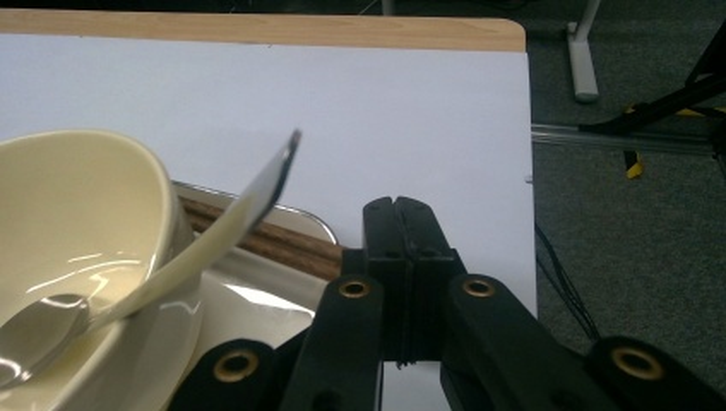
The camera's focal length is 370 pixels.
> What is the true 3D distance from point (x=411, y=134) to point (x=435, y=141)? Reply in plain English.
approx 1.5 centimeters
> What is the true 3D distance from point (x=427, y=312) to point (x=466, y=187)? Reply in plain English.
approx 12.3 centimeters
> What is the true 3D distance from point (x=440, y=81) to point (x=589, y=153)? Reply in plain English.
approx 106.6 centimeters
